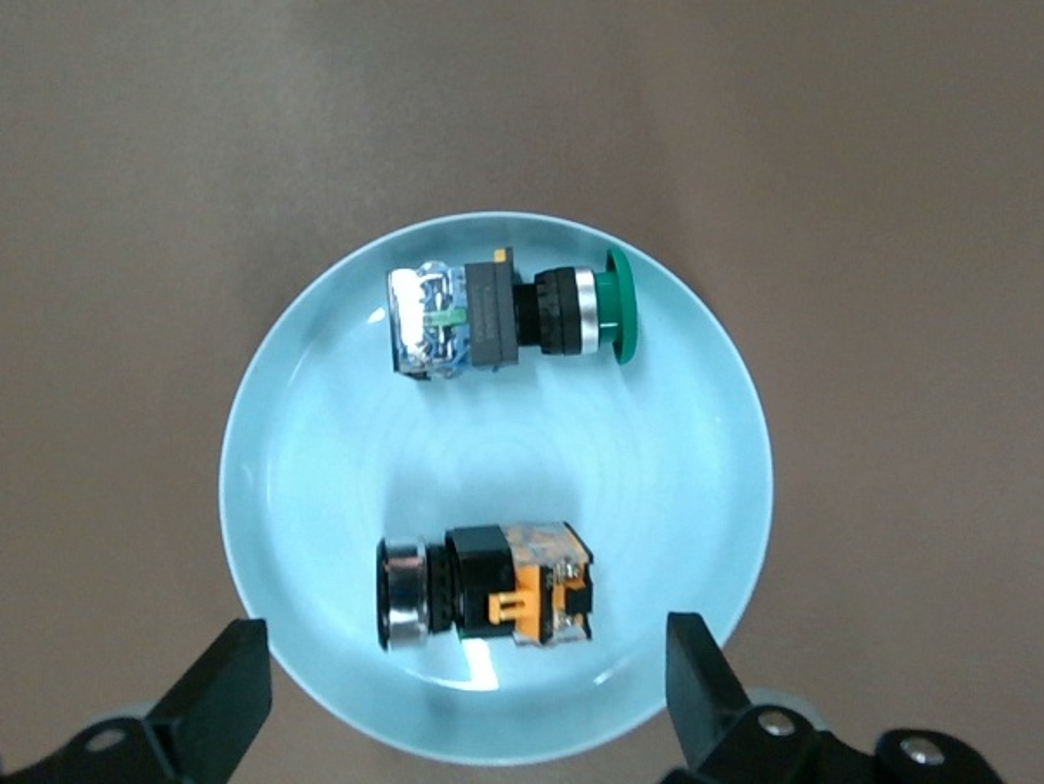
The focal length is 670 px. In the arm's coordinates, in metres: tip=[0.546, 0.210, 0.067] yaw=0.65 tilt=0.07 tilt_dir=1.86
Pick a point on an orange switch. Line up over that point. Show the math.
Orange switch: at (491, 587)
Where the gripper would land: (476, 577)
Offset right in the picture ≈ 0.005 m
Offset up in the picture ≈ -0.004 m
Picture right, in the arm's axes = (cos(yaw), sin(yaw)) = (cos(0.65), sin(0.65)) = (0.796, 0.605)
Picture up, in the arm's axes = (-sin(yaw), cos(yaw)) = (-0.605, 0.796)
Move = offset right × picture right + offset up × picture up = 0.005 × (0.796, 0.605) + (-0.004) × (-0.605, 0.796) = (0.006, 0.000) m
New position = tip + move = (0.546, 0.210) + (0.006, 0.000) = (0.552, 0.210) m
Length of the move = √(0.006² + 0.000²) = 0.006 m
Already lined up (within 0.02 m)? 0.006 < 0.02, so yes
